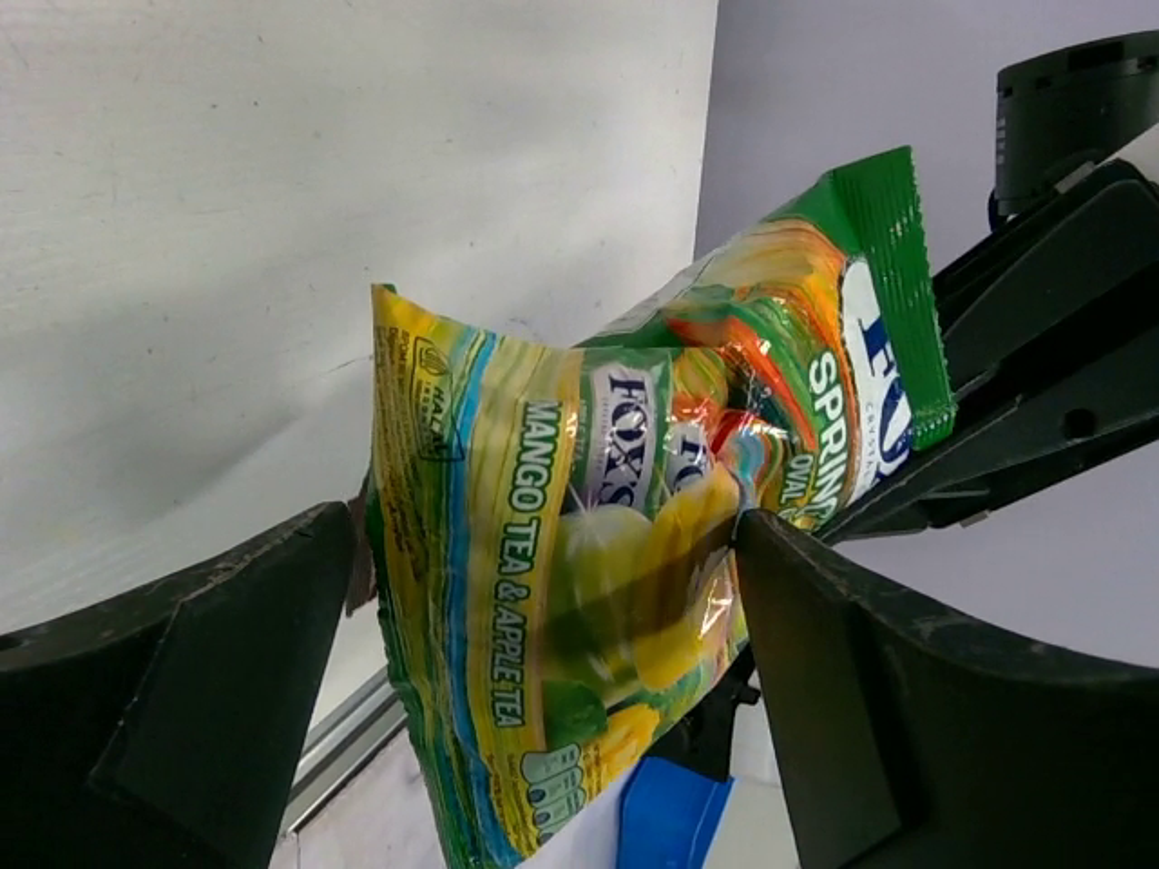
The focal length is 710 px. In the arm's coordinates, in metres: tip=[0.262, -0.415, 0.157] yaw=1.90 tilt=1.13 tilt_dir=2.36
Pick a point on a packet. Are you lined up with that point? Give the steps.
Packet: pixel (556, 493)
Where the gripper would land if it went straight down: (540, 521)
Gap right in the image ≈ -0.014 m (measured parallel to the ground, though from here the point appears right of the landing spot)
Gap up in the image ≈ 0.017 m
Image right, in the arm's axes = (cos(yaw), sin(yaw)) = (cos(1.90), sin(1.90)) = (-0.323, 0.946)
Image up, in the arm's axes = (-sin(yaw), cos(yaw)) = (-0.946, -0.323)
Move = gap right × image right + gap up × image up = -0.014 × (-0.323, 0.946) + 0.017 × (-0.946, -0.323) = (-0.012, -0.019) m
Goal = tip + move = (0.262, -0.415) + (-0.012, -0.019) = (0.250, -0.434) m
Length of the move = √((-0.012)² + (-0.019)²) = 0.022 m
Lined up (within 0.02 m)? 0.022 ≥ 0.02, so no
